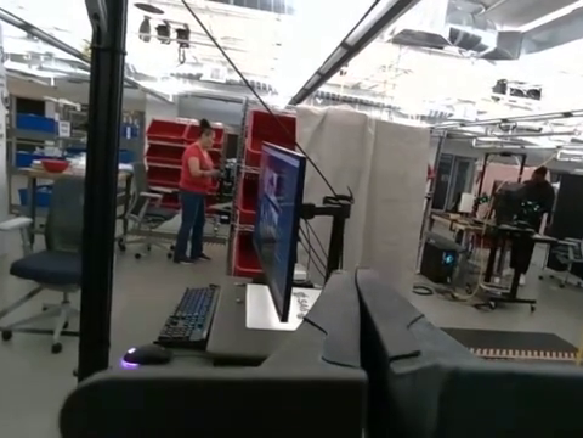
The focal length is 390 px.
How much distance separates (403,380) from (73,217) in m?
3.147

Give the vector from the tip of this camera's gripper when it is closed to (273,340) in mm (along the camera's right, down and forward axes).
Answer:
(-63, 322, 998)

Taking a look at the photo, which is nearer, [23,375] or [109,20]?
[109,20]

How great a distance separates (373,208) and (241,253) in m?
0.819

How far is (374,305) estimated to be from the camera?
0.263 feet

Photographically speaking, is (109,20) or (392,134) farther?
(392,134)

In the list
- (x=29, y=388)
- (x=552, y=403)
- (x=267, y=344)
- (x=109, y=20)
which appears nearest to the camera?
(x=552, y=403)

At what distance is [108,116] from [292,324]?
836mm

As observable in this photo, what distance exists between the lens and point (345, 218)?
1404 mm

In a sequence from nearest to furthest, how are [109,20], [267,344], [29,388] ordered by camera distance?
[109,20], [267,344], [29,388]

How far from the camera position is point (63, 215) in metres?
2.806

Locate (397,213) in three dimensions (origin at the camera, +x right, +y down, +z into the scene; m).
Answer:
(0.647, -0.033, 2.354)

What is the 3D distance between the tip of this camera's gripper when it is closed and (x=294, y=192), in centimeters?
82.7

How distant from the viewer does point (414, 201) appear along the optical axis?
7.776ft

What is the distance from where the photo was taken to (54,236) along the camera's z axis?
2.786 meters

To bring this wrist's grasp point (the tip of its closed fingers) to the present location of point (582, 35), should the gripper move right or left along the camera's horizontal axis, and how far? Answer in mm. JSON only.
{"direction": "right", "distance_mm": 2435}

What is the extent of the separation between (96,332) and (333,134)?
1748 millimetres

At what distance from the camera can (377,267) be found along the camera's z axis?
2.431 metres

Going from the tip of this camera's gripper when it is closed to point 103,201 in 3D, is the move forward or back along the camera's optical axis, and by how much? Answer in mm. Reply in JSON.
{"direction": "forward", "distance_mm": 471}

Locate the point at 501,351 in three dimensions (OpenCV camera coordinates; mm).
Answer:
(1931, 1213, 3501)

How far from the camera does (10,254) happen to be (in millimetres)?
3785

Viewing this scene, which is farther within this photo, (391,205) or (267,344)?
(391,205)

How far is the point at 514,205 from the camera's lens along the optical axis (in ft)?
15.814

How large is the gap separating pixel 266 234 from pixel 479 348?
305.2 cm

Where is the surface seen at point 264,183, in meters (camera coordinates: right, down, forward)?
(-0.096, -0.129, 1.422)

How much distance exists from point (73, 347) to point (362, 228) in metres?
1.942

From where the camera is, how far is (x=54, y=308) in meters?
2.907
